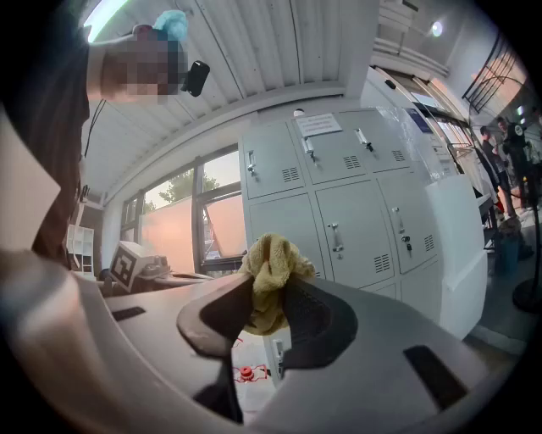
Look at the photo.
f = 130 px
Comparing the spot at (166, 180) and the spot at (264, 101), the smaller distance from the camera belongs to the spot at (264, 101).
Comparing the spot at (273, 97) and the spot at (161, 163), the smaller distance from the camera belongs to the spot at (273, 97).
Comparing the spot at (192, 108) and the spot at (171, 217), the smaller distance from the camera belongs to the spot at (192, 108).
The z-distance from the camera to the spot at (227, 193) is 1.44 m.
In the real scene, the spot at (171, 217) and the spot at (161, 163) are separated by 0.91 m, point to point.
